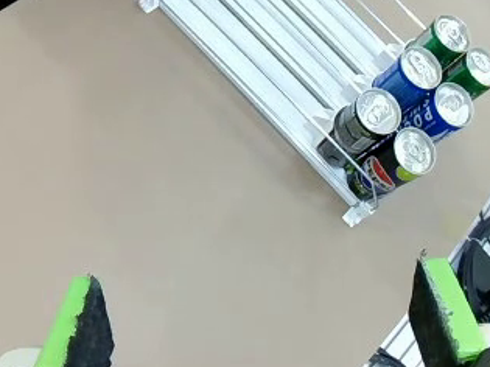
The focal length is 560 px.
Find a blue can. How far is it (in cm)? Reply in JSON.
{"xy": [413, 75], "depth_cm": 57.9}
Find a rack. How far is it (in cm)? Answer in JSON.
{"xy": [260, 14], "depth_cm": 72.5}
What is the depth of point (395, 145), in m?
0.559
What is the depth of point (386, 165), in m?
0.576
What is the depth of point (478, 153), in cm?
73.7
